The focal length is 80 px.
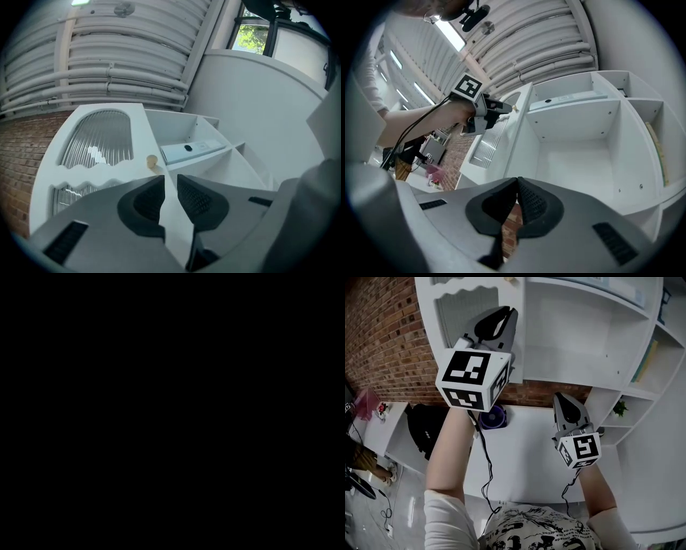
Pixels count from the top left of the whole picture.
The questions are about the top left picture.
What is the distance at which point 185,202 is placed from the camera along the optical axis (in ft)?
0.27

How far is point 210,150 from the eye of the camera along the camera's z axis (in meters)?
0.29

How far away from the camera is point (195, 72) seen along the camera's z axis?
118.5cm

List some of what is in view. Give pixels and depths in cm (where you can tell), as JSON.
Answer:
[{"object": "knob", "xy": [151, 159]}, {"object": "flat white box", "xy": [192, 149], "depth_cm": 27.0}]

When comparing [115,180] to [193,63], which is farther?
[193,63]

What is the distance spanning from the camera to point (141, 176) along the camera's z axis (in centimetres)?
13.5

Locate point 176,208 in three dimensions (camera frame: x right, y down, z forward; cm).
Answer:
(1.1, 13.5, 12.4)

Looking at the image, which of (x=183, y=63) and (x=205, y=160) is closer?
(x=205, y=160)

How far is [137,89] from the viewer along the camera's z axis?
0.88 metres

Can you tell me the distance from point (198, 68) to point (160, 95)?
0.93m

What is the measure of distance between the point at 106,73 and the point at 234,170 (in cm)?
138.0

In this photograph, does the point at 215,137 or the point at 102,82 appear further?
the point at 102,82

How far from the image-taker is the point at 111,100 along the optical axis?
2.775ft

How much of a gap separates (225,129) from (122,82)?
1.59 metres

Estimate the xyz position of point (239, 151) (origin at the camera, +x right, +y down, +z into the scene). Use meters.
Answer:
(0.598, 0.132, 0.580)

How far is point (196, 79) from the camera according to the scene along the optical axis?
125.9 centimetres

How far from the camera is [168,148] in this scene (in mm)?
250

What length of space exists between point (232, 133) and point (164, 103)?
0.99 meters
